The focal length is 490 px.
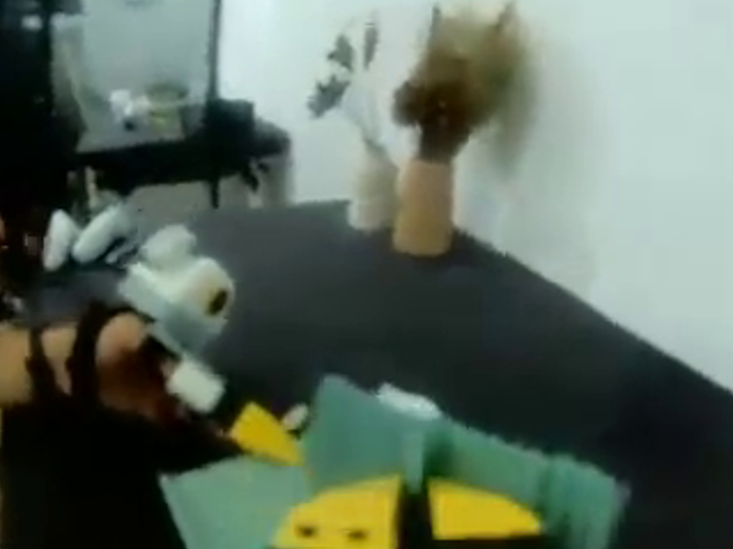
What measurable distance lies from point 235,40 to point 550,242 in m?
1.837

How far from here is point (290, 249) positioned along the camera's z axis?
2.260 ft

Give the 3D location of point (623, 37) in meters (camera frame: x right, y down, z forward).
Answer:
(0.303, -0.283, 0.466)

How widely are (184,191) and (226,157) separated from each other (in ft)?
3.532

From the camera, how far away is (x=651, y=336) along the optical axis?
516 mm

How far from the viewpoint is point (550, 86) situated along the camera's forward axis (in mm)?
587

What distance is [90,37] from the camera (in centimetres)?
193.9

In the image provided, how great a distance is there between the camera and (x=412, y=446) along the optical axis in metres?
0.118

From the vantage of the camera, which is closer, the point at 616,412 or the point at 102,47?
the point at 616,412

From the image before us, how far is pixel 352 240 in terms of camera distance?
0.737 metres

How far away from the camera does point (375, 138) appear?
0.737 meters

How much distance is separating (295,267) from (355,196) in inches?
7.44

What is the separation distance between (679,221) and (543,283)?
8.73 inches

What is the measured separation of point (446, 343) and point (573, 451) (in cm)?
18.4

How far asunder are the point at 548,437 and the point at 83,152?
1347 millimetres

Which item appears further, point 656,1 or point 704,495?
point 656,1

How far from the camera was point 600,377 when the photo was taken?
1.482 ft

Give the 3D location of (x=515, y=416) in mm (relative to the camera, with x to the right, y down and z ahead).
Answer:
(130, 128, 401)

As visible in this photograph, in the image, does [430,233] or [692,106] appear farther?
[430,233]

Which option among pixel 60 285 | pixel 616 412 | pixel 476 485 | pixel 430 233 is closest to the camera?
pixel 476 485

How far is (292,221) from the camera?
78.8 cm

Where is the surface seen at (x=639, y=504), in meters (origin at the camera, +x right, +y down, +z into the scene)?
(0.206, 0.183, 0.300)

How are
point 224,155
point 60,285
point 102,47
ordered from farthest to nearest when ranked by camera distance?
point 102,47, point 224,155, point 60,285
